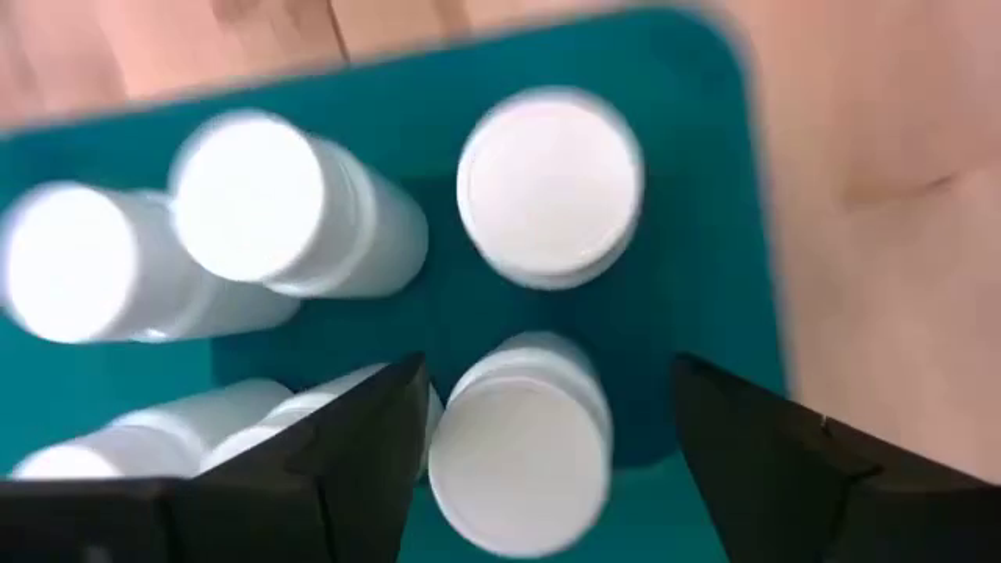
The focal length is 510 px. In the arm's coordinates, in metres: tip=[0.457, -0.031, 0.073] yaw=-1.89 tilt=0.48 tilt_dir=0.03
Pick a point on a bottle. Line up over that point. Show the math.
Bottle: at (524, 446)
Spot straight below the gripper: (551, 375)
Gap right in the image ≈ -0.005 m
Gap up in the image ≈ -0.013 m
Image right, in the arm's axes = (cos(yaw), sin(yaw)) = (cos(-1.89), sin(-1.89)) = (-0.314, -0.949)
Image up, in the arm's axes = (-sin(yaw), cos(yaw)) = (0.949, -0.314)
Move = gap right * image right + gap up * image up = -0.005 * (-0.314, -0.949) + (-0.013) * (0.949, -0.314) = (-0.011, 0.009) m
Goal = tip + move = (0.457, -0.031) + (-0.011, 0.009) = (0.446, -0.022) m
Length of the move = sqrt((-0.011)^2 + 0.009^2) = 0.014 m
Lined up before the move (within 0.02 m)? 0.014 < 0.02, so yes
